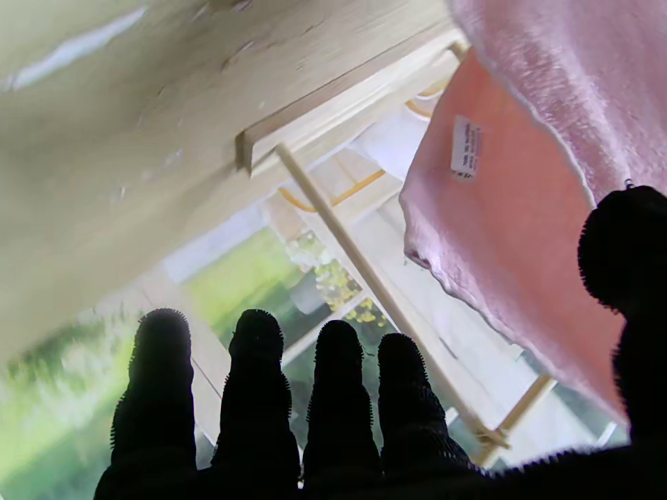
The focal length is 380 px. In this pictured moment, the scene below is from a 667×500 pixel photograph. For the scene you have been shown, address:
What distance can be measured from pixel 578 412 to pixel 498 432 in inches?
14.21

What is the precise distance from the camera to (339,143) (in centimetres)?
62.5

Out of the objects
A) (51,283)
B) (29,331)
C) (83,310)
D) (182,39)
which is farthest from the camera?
(83,310)

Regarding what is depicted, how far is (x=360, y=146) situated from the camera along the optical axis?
67.5 cm

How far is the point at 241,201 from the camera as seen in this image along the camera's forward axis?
534mm

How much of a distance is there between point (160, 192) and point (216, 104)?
11.0 cm

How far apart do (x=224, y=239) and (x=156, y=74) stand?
0.38 metres

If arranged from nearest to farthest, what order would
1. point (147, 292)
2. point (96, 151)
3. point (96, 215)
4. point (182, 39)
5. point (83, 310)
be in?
point (182, 39), point (96, 151), point (96, 215), point (83, 310), point (147, 292)

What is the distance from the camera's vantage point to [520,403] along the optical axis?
35.1 centimetres

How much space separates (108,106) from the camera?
0.22 meters

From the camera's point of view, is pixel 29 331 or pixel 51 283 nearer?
pixel 51 283

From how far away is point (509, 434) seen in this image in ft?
1.10

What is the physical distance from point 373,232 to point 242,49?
415 millimetres

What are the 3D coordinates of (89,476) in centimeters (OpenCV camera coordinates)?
(-30.2, 28.2, 47.9)

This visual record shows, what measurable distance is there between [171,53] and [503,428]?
1.269ft

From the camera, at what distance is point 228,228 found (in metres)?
0.59

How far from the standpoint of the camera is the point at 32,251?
11.87 inches

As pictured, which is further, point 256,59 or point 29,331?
point 29,331

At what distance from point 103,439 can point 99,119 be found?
0.44 meters

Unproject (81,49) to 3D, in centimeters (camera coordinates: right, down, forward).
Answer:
(-11.5, -9.2, 17.8)

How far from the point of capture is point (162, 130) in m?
0.27

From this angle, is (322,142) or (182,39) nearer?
(182,39)

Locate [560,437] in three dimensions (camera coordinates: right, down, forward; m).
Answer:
(0.352, 0.291, 0.568)
